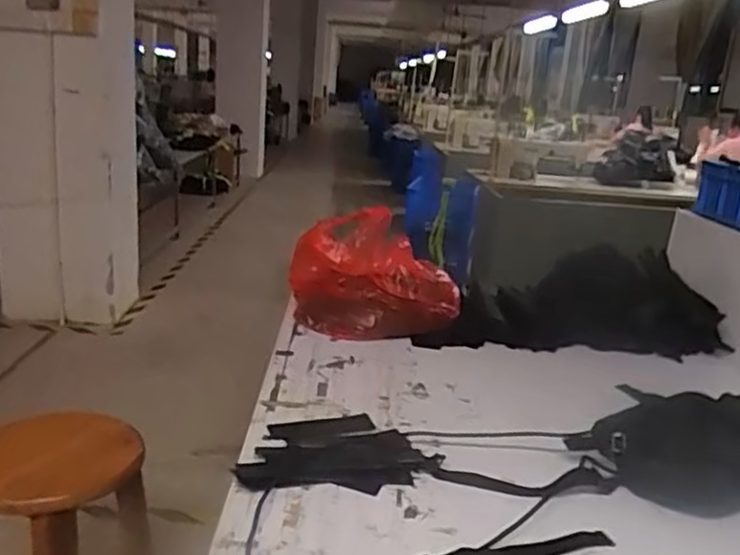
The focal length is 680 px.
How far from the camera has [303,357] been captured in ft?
4.01

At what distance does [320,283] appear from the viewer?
1372 mm

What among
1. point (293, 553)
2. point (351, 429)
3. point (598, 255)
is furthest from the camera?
point (598, 255)

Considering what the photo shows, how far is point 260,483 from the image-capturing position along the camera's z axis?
0.81 meters

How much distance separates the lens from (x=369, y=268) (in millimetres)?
1271

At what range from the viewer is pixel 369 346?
4.102ft

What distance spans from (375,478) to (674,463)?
370 millimetres

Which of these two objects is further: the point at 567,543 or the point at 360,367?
the point at 360,367

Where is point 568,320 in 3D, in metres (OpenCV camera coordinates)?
(0.404, 0.087, 1.381)

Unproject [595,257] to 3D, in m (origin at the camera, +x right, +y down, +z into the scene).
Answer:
(0.513, -0.044, 1.538)

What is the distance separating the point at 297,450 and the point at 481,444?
0.26 meters

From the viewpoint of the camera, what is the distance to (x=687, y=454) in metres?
0.85

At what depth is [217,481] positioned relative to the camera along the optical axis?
7.138 ft

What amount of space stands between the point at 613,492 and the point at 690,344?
0.60 meters

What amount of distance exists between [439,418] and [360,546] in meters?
0.33

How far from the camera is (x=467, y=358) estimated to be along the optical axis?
129.6 cm

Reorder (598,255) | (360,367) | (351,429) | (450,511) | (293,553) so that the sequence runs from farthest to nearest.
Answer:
(598,255) → (360,367) → (351,429) → (450,511) → (293,553)

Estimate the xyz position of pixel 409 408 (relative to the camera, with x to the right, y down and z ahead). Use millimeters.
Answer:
(60, 201, 1041)

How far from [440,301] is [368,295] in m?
0.14

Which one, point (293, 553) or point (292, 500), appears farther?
point (292, 500)

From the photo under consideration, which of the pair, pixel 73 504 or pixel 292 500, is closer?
pixel 292 500

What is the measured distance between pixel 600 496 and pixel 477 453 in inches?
6.55

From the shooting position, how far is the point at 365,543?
2.384ft
